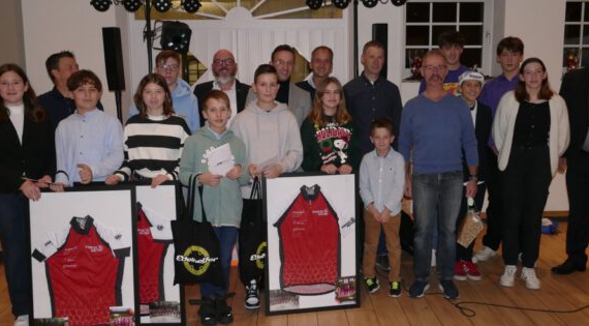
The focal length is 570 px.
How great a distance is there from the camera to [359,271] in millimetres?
3583

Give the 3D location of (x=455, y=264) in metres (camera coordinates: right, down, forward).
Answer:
(1.12, 0.71, 3.91)

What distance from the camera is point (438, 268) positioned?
3820 mm

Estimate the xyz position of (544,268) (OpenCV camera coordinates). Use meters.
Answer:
(1.95, 0.82, 4.35)

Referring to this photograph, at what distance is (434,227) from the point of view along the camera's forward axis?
4058 mm

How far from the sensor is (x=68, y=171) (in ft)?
10.7

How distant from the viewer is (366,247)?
3.83 metres

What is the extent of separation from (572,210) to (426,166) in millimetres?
1394

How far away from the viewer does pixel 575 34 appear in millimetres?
6000

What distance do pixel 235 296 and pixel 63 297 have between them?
1152 mm

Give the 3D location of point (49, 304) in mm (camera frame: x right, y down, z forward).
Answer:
(-1354, 782, 3158)

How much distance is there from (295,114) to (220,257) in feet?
4.08

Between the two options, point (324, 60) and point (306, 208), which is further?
point (324, 60)

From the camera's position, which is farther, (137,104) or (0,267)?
(0,267)

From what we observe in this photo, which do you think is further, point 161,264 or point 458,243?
point 458,243

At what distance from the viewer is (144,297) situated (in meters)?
3.32

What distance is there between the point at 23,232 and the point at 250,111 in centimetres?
150

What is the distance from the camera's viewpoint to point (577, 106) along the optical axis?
13.2 ft

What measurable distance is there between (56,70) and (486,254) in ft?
11.5

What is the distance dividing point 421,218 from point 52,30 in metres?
3.90

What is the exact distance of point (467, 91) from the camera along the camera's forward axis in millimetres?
3894
